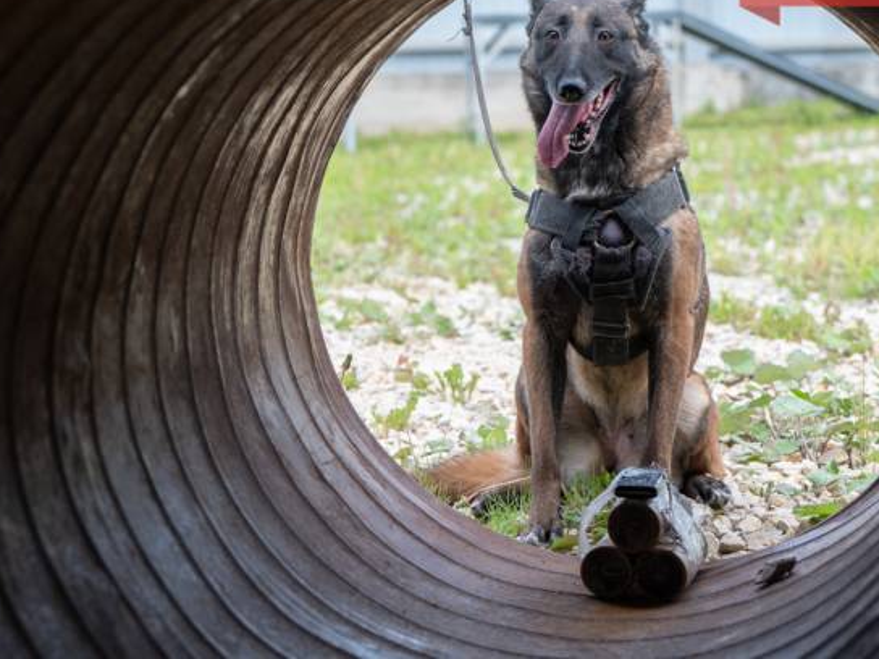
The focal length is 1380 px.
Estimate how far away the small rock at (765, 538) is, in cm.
455.9
